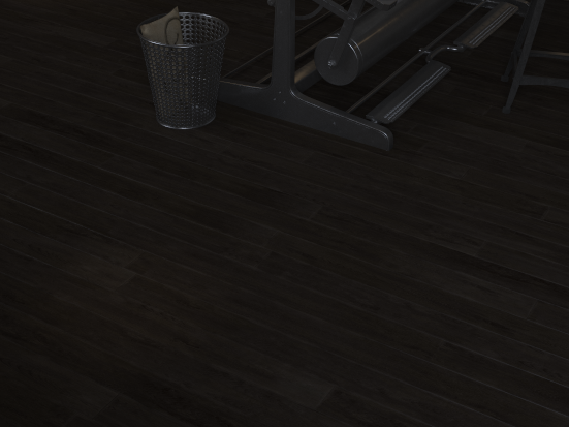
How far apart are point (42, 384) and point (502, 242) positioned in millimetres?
1528

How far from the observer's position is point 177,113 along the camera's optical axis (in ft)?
11.7

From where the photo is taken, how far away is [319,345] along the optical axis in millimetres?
2553

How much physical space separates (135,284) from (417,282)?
0.86 metres

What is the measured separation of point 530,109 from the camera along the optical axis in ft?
12.7

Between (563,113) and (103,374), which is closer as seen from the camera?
(103,374)

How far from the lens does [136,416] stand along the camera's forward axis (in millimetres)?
2303

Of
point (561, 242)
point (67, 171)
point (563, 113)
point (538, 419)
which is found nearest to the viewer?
point (538, 419)

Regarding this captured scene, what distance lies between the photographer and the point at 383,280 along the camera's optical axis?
111 inches

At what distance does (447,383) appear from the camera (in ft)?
8.00

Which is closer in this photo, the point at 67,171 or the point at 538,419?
the point at 538,419

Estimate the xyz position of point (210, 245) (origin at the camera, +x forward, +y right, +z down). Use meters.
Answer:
(2.95, -0.24, 0.10)

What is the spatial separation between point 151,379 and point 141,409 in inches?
4.4

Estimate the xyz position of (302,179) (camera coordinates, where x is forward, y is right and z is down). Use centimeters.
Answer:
(332, 6, -12)

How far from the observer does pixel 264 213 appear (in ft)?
10.2

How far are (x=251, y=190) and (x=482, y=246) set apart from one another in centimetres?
83

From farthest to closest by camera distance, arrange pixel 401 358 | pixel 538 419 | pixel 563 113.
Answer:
pixel 563 113 > pixel 401 358 > pixel 538 419

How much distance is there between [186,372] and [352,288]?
61cm

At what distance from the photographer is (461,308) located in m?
2.71

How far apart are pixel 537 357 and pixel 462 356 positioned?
0.21 meters

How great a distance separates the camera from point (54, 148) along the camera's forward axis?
3.46m

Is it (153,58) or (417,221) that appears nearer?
(417,221)

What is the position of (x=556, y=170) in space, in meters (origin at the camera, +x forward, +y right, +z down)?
(3.43, 1.02, -0.16)
